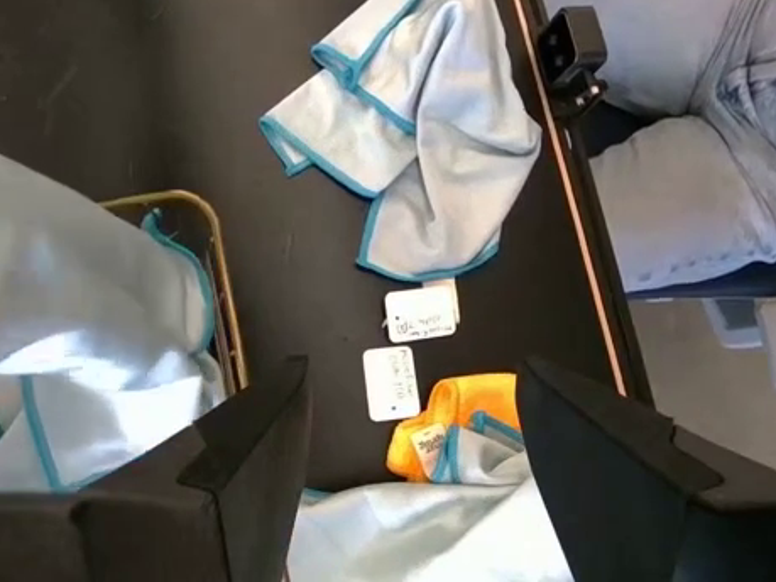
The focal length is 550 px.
Question: Express, in the camera's frame, the shift needed to bring the blue-edged towel at 404,119 to the location of the small white tag at 389,361: left/right, up/down, forward/back. (Unit: cm) Round it. Use signs: + is right and up and forward.
Answer: -1, -18, -1

Question: Please state whether the orange cloth at 475,393 is down or up from the blue-edged towel at 404,119 in the image frame.
Answer: down

Question: Please say whether the small white tag is too wide for gripper fingers that open to 2 cm.
Answer: yep

